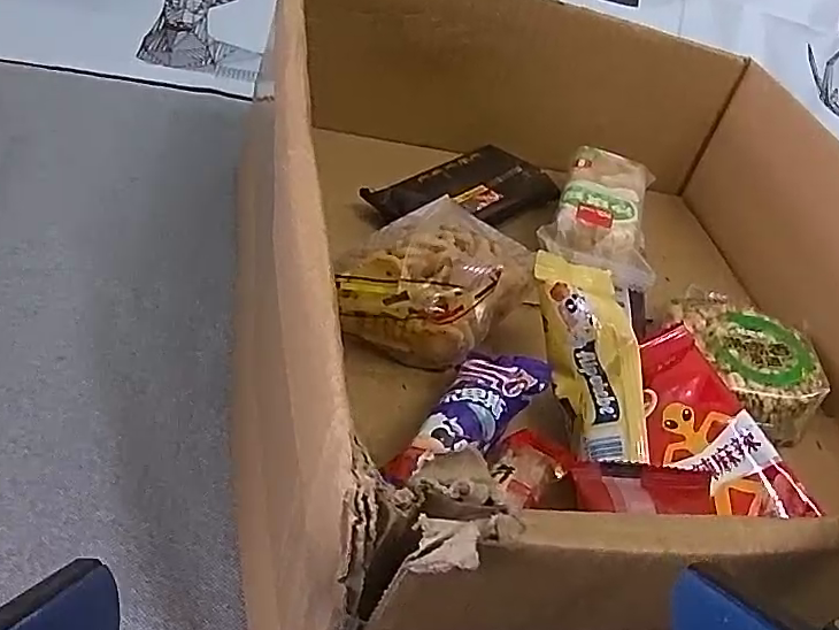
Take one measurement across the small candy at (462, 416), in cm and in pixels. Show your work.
Actual size ≈ 2.4 cm
Edges: (441, 397), (493, 444)
Size in pixels = √((493 - 441)² + (444 - 397)²) = 70 px
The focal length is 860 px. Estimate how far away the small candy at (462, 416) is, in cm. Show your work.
Distance = focal length · actual size / size in pixels = 860 · 2.4 / 70 = 29.5 cm
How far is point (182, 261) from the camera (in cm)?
38.6
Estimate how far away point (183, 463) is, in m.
0.305
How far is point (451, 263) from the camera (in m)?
0.316
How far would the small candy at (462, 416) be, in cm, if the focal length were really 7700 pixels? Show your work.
Distance = focal length · actual size / size in pixels = 7700 · 2.4 / 70 = 264.0 cm
